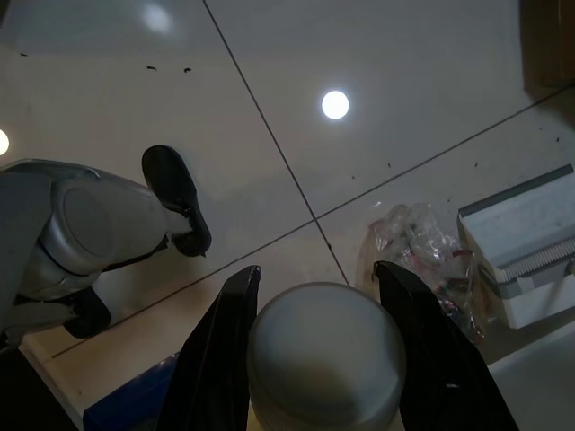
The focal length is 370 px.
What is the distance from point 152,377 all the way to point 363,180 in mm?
476

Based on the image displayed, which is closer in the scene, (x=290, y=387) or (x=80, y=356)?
(x=290, y=387)

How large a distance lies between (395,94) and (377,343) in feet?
1.853

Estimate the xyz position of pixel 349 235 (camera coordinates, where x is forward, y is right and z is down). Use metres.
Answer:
(0.590, 0.099, 0.040)

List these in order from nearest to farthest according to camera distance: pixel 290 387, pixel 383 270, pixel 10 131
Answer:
pixel 290 387 → pixel 383 270 → pixel 10 131

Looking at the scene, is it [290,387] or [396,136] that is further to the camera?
[396,136]

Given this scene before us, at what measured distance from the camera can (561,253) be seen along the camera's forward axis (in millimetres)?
501

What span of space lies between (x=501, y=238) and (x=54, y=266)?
0.588 metres

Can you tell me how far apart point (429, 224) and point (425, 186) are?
0.202ft

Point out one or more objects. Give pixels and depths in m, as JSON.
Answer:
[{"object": "round white-topped container", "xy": [325, 355], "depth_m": 0.078}]

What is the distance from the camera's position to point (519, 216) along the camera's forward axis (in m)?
0.566

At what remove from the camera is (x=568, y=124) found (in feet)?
1.905

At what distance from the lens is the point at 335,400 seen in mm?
73

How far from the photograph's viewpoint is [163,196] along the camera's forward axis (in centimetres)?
56.3

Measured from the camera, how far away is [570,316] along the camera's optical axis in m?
0.489

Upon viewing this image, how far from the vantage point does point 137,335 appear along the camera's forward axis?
1.966ft

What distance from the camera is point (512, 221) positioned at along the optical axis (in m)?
0.566

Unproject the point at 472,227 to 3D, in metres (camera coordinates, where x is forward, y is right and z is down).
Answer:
(0.566, 0.289, 0.026)
